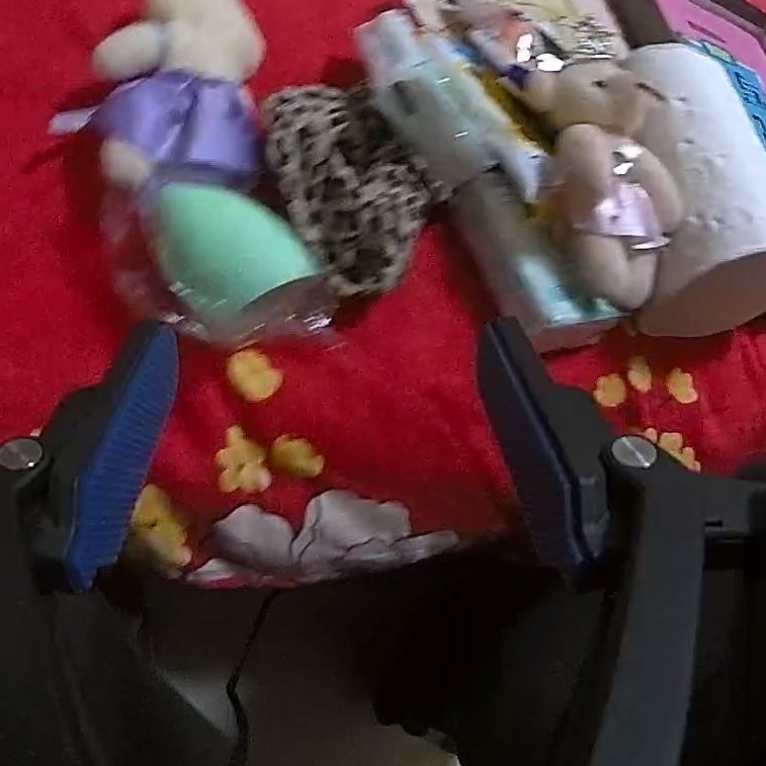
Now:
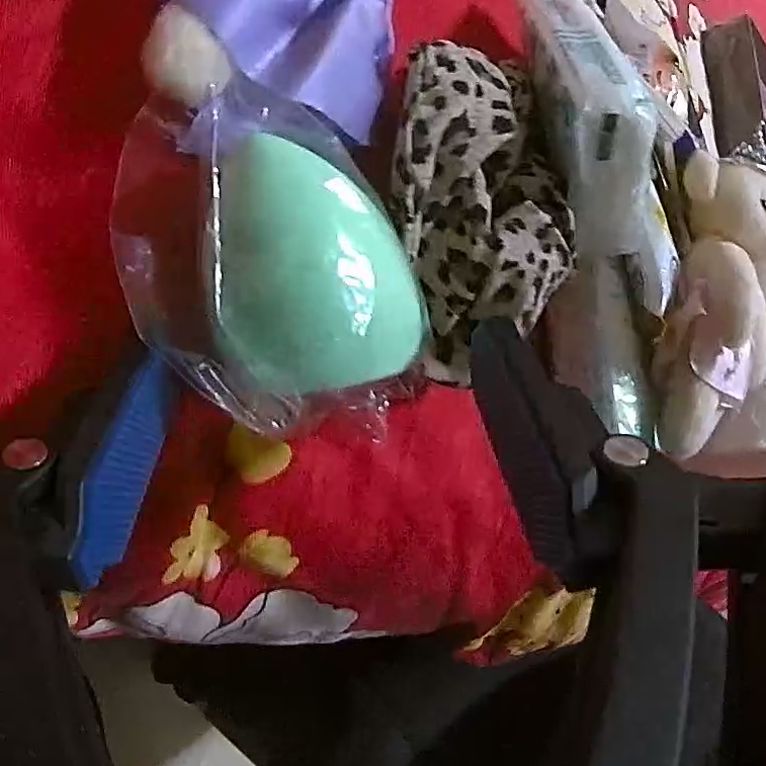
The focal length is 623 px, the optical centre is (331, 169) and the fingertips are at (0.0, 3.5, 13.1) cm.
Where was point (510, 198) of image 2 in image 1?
[370, 165]
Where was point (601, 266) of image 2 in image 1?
[483, 186]
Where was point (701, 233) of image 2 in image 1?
[558, 128]
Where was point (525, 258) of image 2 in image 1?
[378, 196]
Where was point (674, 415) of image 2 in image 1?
[584, 269]
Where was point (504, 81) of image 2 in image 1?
[340, 95]
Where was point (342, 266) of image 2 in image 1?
[244, 244]
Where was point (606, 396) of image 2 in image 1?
[522, 277]
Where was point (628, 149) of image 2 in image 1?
[426, 99]
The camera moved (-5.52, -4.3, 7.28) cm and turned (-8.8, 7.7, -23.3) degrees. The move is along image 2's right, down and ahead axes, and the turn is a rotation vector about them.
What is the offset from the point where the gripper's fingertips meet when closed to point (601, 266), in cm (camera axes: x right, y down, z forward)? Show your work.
In image 1: (483, 186)
Lens distortion: too large to triangulate
Depth ≈ 17.7 cm
Right of the camera ≈ 8.3 cm
Down from the camera ≈ 3.0 cm
Offset = (right, down, depth) - fingertips = (8.3, 3.0, 17.7) - (0.0, 3.5, 13.1) = (8.3, -0.5, 4.6) cm
Would closing now pinch that exact spot? no
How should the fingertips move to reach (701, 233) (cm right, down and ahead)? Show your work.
In image 1: (558, 128)
Lens distortion: too large to triangulate
Depth ≈ 18.0 cm
Right of the camera ≈ 12.3 cm
Down from the camera ≈ 2.1 cm
Offset = (right, down, depth) - fingertips = (12.3, 2.1, 18.0) - (0.0, 3.5, 13.1) = (12.3, -1.4, 4.9) cm
Would closing now pinch that exact spot? no
